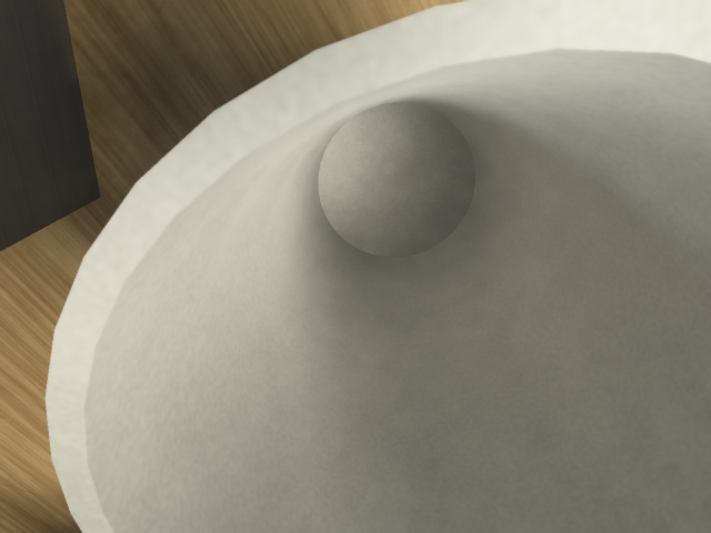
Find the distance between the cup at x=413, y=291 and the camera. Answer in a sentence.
The z-distance from the camera to the cup at x=413, y=291 is 13.2 centimetres.
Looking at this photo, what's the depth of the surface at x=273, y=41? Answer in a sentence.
Along the camera's viewing axis, the surface at x=273, y=41 is 12.6 centimetres out.
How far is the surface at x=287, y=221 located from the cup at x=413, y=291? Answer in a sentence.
Going straight from the surface at x=287, y=221 to the cup at x=413, y=291 covers 4.8 centimetres.
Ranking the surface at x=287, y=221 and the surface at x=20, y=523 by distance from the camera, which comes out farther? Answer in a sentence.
From the camera's viewpoint, the farther of the surface at x=287, y=221 and the surface at x=20, y=523 is the surface at x=20, y=523.
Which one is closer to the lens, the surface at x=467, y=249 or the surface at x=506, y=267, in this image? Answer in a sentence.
In the comparison between the surface at x=467, y=249 and the surface at x=506, y=267, the closer to the camera is the surface at x=506, y=267.
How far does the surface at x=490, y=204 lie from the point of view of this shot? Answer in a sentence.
The distance between the lens and the surface at x=490, y=204 is 12.8 centimetres.
